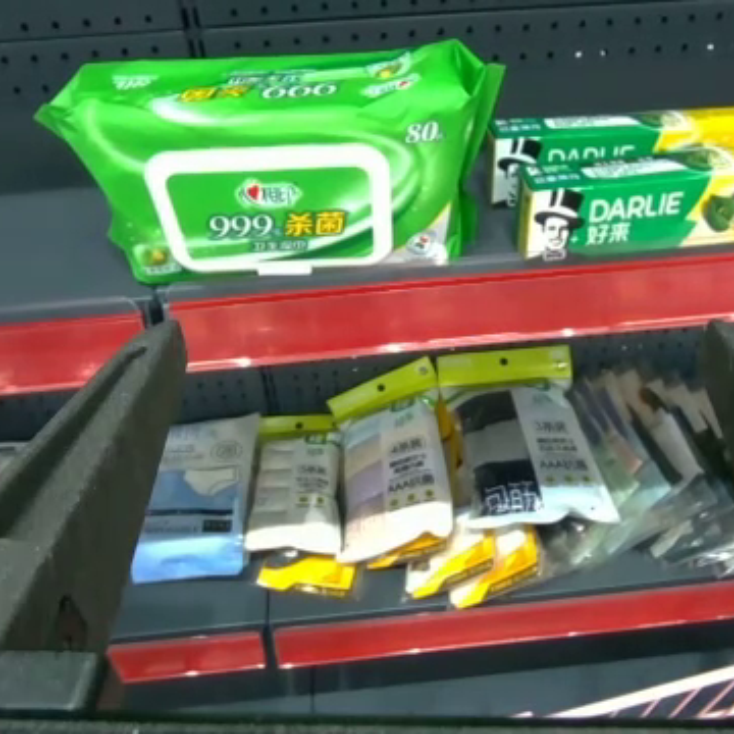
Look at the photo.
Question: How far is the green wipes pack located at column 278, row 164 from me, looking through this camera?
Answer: 31.3 cm or so.

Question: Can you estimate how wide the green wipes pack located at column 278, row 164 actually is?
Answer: Something like 10.9 cm.

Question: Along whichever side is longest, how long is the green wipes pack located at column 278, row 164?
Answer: Roughly 18.8 cm.

